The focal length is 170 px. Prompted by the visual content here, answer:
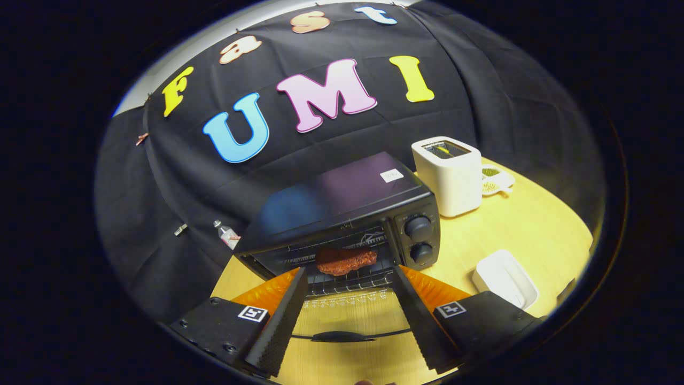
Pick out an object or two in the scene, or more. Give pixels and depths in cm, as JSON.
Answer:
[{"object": "toaster oven", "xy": [352, 213], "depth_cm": 21.4}]

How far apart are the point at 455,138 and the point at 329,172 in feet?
2.414

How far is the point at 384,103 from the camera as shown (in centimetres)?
61.6

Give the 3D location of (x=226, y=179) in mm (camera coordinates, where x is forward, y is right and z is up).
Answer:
(684, -575, 107)

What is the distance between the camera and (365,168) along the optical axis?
0.323m

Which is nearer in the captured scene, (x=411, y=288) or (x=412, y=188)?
(x=411, y=288)

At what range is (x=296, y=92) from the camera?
1.827 feet

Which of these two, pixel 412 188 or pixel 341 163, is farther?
pixel 341 163

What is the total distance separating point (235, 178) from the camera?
0.692 meters

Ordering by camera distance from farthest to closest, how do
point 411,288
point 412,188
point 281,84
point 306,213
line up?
point 281,84 → point 306,213 → point 412,188 → point 411,288

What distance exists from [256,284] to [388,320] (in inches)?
14.88

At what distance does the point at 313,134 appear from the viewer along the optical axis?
65.7 centimetres

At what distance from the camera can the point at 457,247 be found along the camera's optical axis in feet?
0.968

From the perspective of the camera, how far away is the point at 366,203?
22.0 centimetres

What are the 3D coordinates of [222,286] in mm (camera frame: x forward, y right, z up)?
(427, -447, -358)

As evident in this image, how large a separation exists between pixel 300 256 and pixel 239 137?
25.03 inches

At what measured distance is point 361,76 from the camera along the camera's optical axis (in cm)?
54.7

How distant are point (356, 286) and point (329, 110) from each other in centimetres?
68.0
